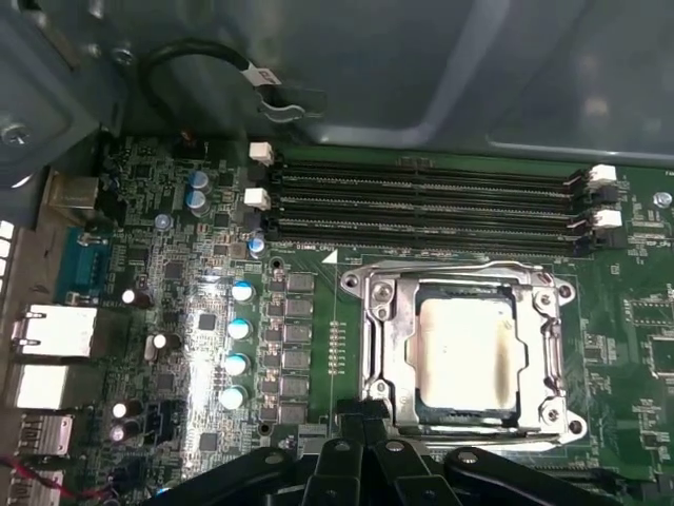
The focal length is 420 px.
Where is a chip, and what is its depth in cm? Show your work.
Location: (300, 281)
Endpoints: (288, 283), (314, 283)
Size in pixels = 314 - 288 = 26 px
Real size ~ 1.1 cm
Depth = focal length * real size / size in pixels = 420 * 1.1 / 26 = 17.8 cm
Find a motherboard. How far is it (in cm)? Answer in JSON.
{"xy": [235, 260], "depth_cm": 18.0}
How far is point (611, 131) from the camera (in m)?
0.176
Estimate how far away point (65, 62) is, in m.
0.117
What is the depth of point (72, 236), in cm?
16.8
